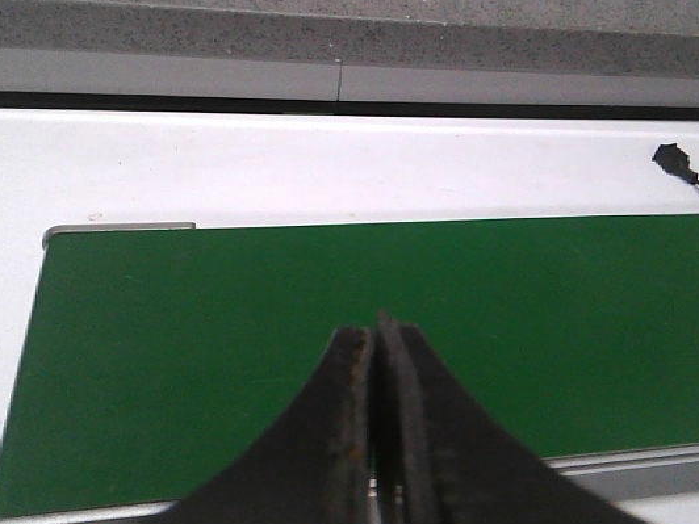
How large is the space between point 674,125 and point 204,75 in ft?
1.417

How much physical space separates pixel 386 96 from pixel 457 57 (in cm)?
7.2

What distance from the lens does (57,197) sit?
46.3 centimetres

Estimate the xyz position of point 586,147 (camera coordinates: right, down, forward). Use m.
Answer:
(0.210, -0.101, 0.561)

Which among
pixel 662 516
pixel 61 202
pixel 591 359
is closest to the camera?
pixel 591 359

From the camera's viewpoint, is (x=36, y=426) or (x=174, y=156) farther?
(x=174, y=156)

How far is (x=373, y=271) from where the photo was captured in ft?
1.194

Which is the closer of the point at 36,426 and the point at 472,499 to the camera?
the point at 472,499

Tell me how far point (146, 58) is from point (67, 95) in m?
0.081

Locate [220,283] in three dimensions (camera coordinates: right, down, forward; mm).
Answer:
(-69, 11, 349)

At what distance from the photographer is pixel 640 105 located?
0.594 m

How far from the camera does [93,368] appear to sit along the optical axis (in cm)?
31.2

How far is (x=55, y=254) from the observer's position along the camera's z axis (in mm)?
349

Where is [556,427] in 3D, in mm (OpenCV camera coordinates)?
(100, 80, 316)

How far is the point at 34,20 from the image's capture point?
0.459 meters

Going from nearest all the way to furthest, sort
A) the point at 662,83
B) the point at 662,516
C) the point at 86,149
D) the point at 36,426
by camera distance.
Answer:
the point at 36,426, the point at 662,516, the point at 86,149, the point at 662,83

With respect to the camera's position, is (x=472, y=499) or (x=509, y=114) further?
(x=509, y=114)

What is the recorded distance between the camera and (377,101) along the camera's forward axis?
22.04 inches

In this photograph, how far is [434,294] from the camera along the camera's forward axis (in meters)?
0.359

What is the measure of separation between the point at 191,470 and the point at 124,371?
0.060 metres

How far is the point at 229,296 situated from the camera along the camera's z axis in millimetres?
345

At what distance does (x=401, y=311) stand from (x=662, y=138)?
0.375m

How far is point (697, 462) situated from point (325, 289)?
0.209m
